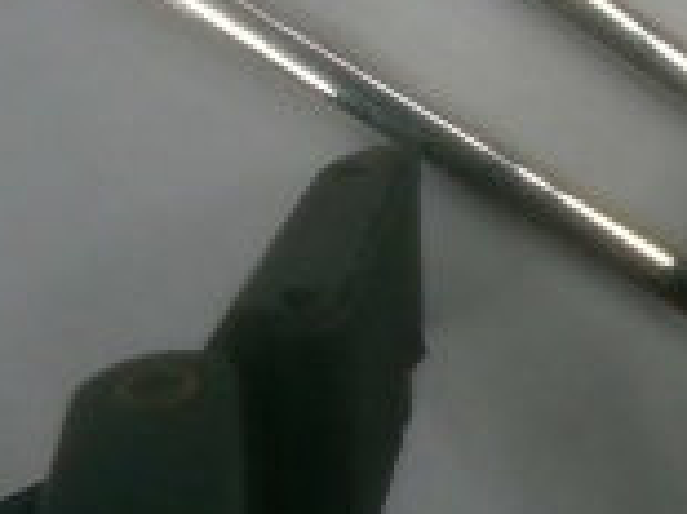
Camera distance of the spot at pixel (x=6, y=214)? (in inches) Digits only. 4.5
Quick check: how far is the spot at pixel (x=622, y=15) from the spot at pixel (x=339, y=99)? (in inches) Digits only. 1.3
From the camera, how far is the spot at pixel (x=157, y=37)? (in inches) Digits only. 4.3
